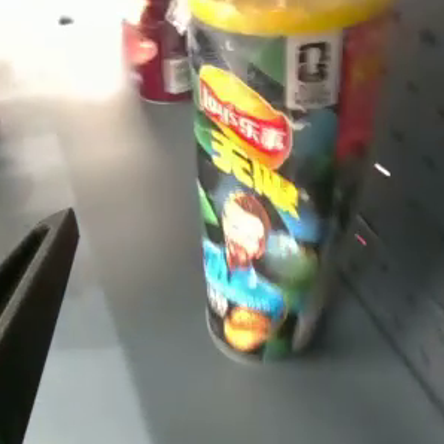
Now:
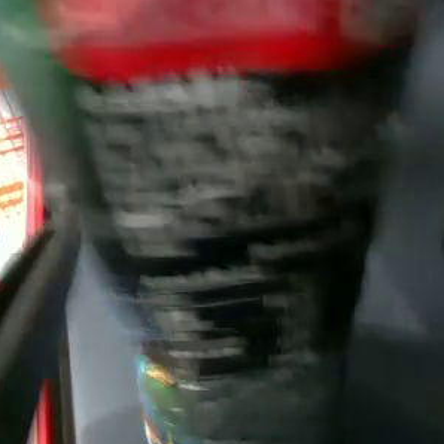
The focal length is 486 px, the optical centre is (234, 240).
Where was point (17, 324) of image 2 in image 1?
on the gripper
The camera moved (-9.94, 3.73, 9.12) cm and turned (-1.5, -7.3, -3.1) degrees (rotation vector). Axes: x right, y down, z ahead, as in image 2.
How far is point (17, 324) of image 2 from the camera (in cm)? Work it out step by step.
Same point in image 1: it moves with the camera, so can't triangulate
Estimated depth ≈ 8.5 cm
